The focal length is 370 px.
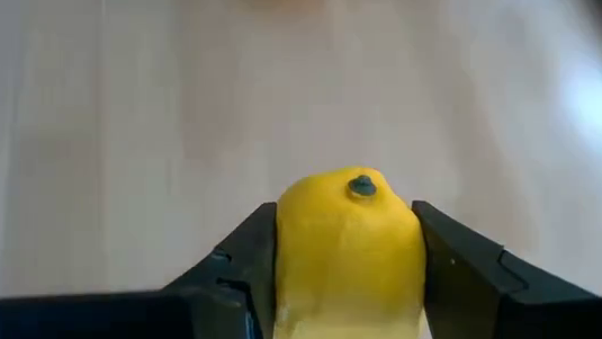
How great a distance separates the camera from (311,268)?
0.276 ft

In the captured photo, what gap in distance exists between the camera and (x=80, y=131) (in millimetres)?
211

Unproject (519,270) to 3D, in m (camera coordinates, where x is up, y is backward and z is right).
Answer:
(-0.018, -0.065, 0.039)

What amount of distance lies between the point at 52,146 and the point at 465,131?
10.66 inches

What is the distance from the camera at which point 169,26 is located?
0.249m

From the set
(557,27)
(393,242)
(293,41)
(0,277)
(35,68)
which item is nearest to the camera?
(393,242)

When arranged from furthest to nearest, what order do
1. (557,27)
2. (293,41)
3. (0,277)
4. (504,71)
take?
(557,27), (504,71), (293,41), (0,277)

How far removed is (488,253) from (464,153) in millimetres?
210

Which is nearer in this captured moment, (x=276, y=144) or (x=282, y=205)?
(x=282, y=205)

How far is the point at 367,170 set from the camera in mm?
99

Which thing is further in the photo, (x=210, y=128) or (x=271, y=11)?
(x=271, y=11)

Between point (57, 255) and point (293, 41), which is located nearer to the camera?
point (57, 255)

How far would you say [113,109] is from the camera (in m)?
0.220

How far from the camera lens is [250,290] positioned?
0.227ft

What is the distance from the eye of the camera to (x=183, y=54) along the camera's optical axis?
244 mm

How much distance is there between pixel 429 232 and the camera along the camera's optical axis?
87 mm

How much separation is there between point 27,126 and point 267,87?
0.141 metres

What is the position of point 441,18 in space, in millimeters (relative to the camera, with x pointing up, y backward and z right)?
(130, -309, 121)

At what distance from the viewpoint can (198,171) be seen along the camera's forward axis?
0.714 feet

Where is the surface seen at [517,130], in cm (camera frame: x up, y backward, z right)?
(3.1, -28.2, 17.0)

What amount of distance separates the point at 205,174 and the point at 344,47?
0.143 m

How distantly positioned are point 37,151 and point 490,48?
34.0cm

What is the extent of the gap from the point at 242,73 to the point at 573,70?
0.296m
